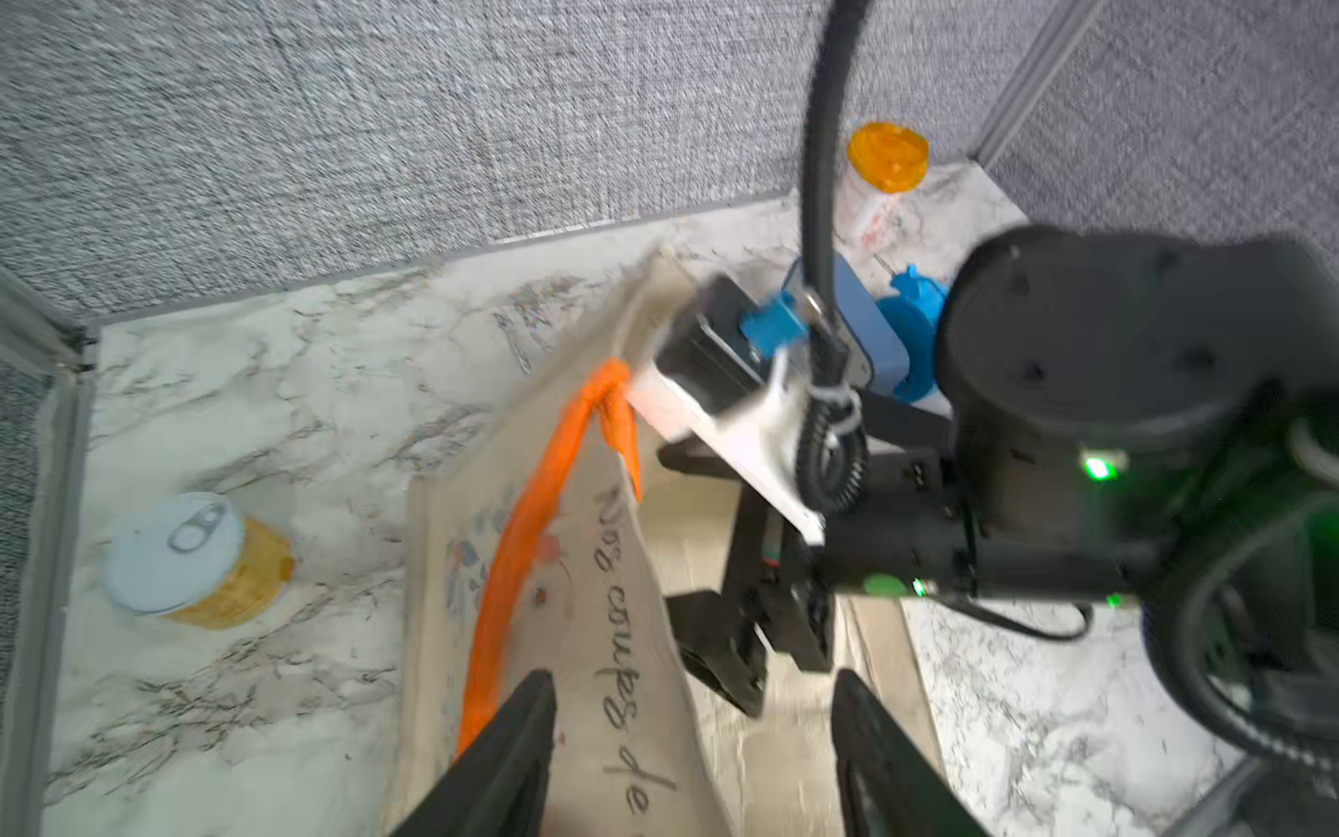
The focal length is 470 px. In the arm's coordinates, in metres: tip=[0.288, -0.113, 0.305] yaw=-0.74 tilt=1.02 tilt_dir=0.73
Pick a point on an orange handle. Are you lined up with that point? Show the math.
Orange handle: pixel (602, 393)
Spot straight below the gripper: (625, 720)
Gap right in the picture ~ -0.023 m
Gap up in the picture ~ 0.082 m
Picture right, in the arm's axes = (cos(yaw), sin(yaw)) = (cos(-0.74), sin(-0.74)) = (0.738, -0.674)
Picture up, in the arm's axes = (-sin(yaw), cos(yaw)) = (0.674, 0.738)
Move = gap right * picture right + gap up * picture up = -0.023 * (0.738, -0.674) + 0.082 * (0.674, 0.738) = (0.038, 0.076) m
Target = tip + move = (0.288, -0.113) + (0.038, 0.076) = (0.326, -0.037) m
Distance to move = sqrt(0.038**2 + 0.076**2) = 0.085 m
Lined up (within 0.02 m)? 0.085 >= 0.02, so no
